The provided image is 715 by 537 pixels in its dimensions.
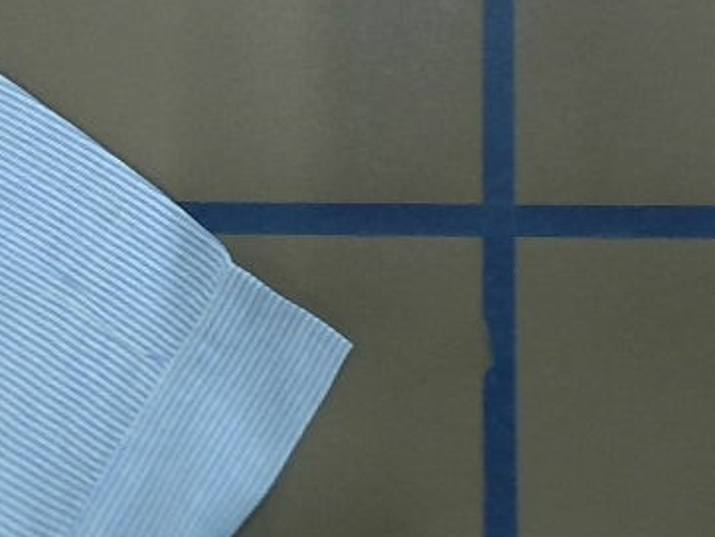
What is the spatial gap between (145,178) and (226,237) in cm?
3.0

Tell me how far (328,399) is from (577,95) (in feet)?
0.395

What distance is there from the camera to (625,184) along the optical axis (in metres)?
0.275

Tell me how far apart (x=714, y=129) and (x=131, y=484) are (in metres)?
0.203

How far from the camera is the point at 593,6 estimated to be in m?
0.282

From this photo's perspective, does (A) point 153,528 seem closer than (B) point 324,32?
Yes

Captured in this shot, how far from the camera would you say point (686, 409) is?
10.49 inches

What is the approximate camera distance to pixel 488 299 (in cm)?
27.4

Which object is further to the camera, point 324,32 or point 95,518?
point 324,32

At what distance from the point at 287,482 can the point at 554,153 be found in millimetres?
128

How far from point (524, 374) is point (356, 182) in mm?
77

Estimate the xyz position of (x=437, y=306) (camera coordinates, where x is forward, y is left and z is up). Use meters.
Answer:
(0.275, -0.024, -0.012)

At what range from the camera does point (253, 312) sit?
0.900ft

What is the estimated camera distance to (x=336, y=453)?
0.895 feet

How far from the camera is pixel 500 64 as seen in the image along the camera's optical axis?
0.924 feet

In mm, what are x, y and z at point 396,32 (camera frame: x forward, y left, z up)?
(285, -12, 74)

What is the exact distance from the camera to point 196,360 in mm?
273

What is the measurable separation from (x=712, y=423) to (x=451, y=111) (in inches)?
4.76

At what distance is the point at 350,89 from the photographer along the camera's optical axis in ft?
0.933

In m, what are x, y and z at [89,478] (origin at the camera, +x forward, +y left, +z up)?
(0.268, 0.077, -0.061)
